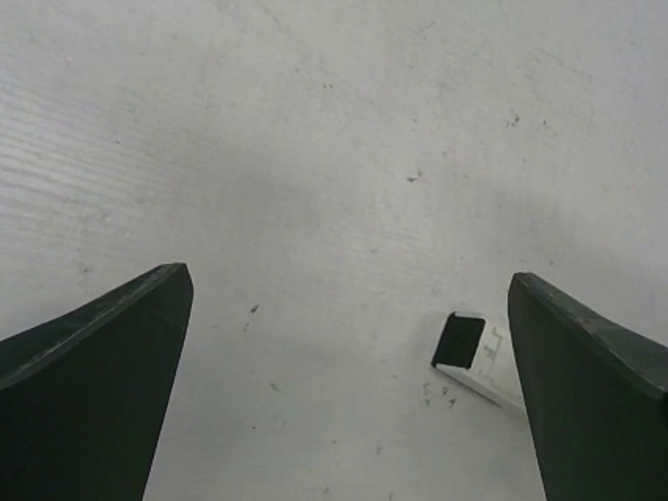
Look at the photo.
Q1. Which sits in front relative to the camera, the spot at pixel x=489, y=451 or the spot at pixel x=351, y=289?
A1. The spot at pixel x=351, y=289.

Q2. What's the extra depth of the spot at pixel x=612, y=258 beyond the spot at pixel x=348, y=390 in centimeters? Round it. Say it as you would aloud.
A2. Eleven centimetres.

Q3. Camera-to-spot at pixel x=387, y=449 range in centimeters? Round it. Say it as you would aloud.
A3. Twenty-eight centimetres.

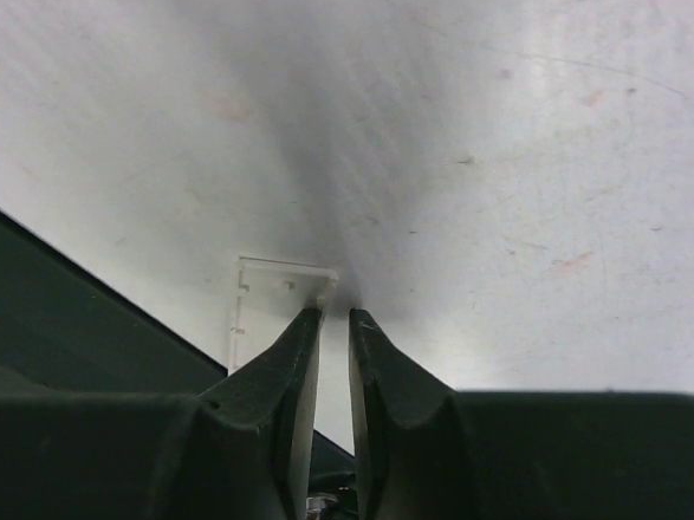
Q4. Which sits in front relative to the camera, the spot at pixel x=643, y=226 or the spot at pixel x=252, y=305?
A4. The spot at pixel x=643, y=226.

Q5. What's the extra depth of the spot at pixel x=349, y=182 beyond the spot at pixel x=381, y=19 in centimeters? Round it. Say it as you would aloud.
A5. Three centimetres.

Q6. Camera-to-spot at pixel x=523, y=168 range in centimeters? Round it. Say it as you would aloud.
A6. Eleven centimetres.

